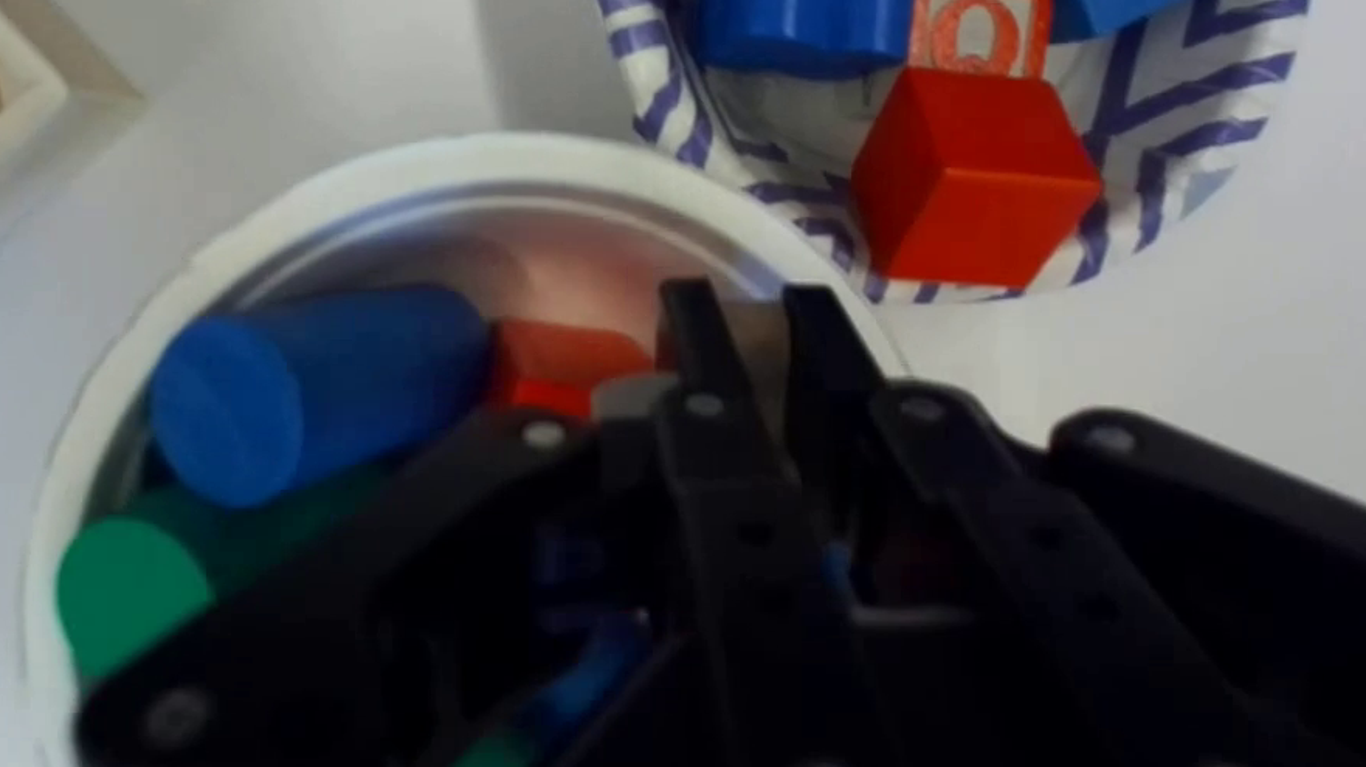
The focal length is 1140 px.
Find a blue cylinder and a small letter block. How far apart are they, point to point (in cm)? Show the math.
Blue cylinder: pixel (360, 375), depth ~ 16.9 cm
Small letter block: pixel (977, 25), depth ~ 22.3 cm
Offset in the image plane ~ 12.9 cm
Depth offset = 22.3 - 16.9 = 5.4 cm
Straight-line distance = sqrt(offset in the image plane**2 + depth offset**2) = sqrt(12.9**2 + 5.4**2) = 14.0 cm
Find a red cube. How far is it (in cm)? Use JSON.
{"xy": [971, 185], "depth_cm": 19.6}
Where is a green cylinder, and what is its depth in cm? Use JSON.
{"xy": [135, 594], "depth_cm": 15.6}
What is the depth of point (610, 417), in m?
0.14
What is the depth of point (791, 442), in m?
0.16
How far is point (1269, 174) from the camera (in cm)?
27.0
